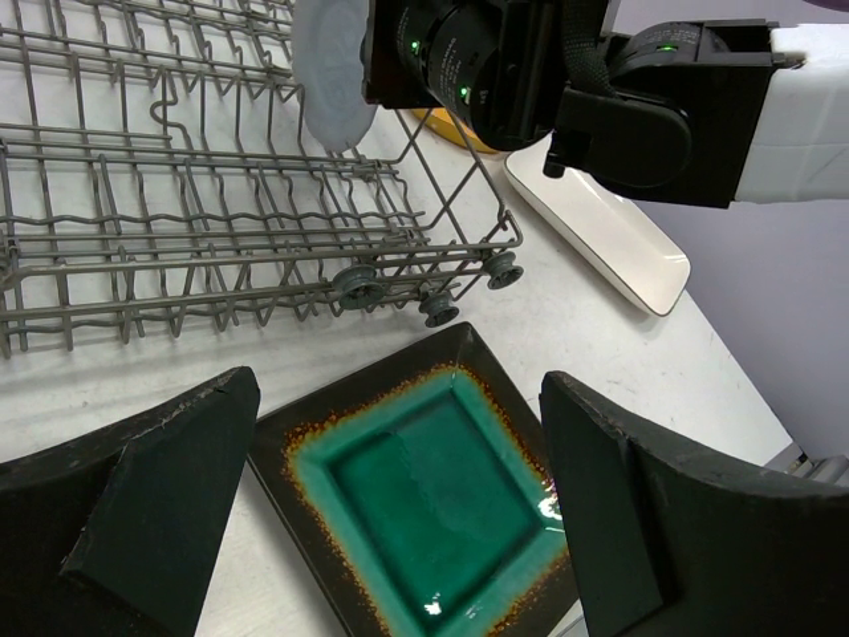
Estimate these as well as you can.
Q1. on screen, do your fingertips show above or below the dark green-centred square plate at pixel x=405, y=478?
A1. Above

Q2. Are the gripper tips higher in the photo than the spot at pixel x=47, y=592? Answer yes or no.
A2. Yes

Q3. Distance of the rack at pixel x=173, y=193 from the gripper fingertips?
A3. About 32.4 cm

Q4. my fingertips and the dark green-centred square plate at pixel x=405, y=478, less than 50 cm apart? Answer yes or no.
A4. Yes

